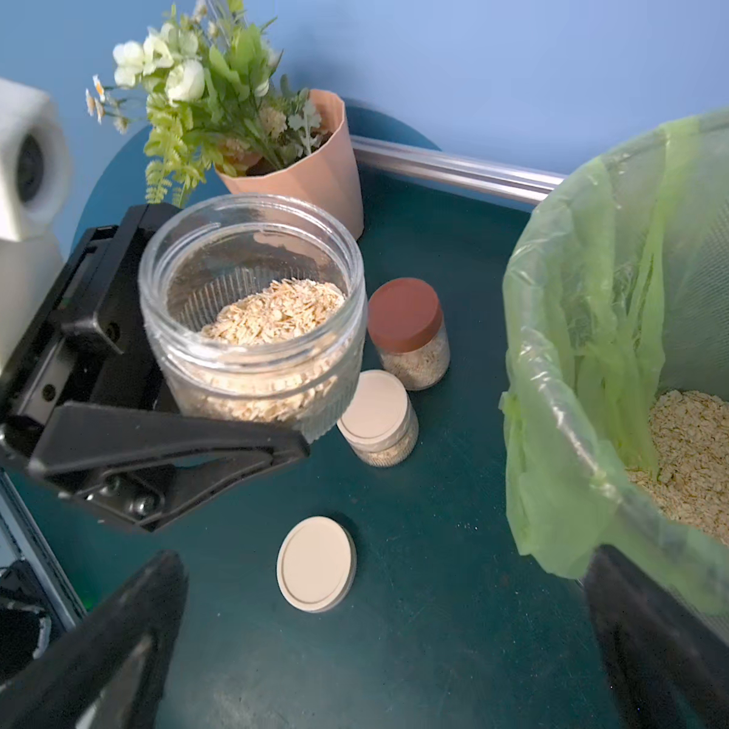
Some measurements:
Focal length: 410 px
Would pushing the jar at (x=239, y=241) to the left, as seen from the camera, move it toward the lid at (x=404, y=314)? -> no
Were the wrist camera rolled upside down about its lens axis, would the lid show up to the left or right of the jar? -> left
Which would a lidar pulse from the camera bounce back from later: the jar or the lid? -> the lid
